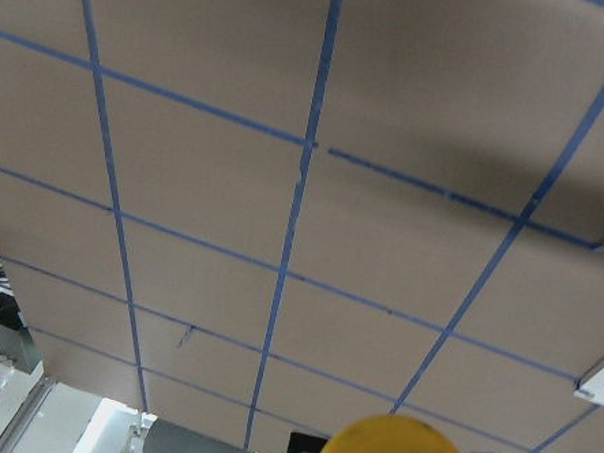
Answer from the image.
Q1. Where along the depth axis is point (220, 384), counting from the camera? I need it in centimeters. A rough figure will do. Reply in plain English.
A1. It's 120 centimeters away.

Q2. How far into the scene is point (243, 377), counting from the camera? I need it in centimeters. A rough figure will do. Reply in plain English.
A2. Point (243, 377) sits about 115 centimeters away.

Q3. Point (367, 44) and point (334, 403): which of them is farther from the lens? Reply in plain English.
A3. Point (334, 403) lies farther out.

Q4. Camera distance of point (378, 37)? I need it in centimeters. A rough figure will do. Reply in plain English.
A4. Its depth is about 56 centimeters.

Q5. How far is point (588, 431) from me, looking through this camera? I need it in centimeters. A rough figure will do. Reply in plain English.
A5. It's 92 centimeters away.

Q6. Depth estimate for point (47, 284), please. I need it in centimeters. A rough figure will do. Reply in plain English.
A6. It's about 112 centimeters away.

